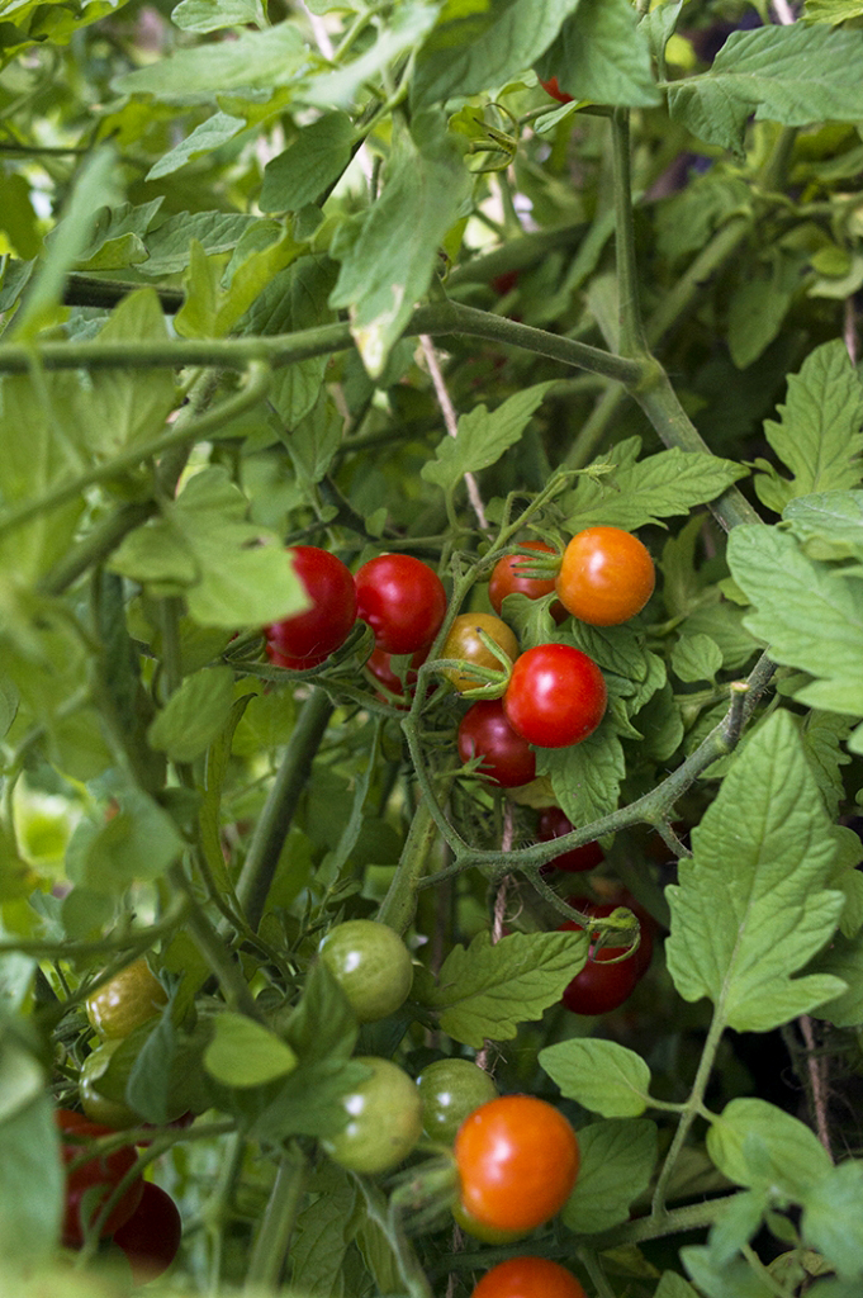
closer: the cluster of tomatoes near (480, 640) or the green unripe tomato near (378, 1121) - the green unripe tomato
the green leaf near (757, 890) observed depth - 0.319 metres
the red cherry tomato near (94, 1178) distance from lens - 0.301 metres
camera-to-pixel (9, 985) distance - 0.293 metres
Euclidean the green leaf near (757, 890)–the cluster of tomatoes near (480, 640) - 0.110 metres
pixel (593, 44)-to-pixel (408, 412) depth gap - 0.233 metres
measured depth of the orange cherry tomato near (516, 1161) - 0.294 metres
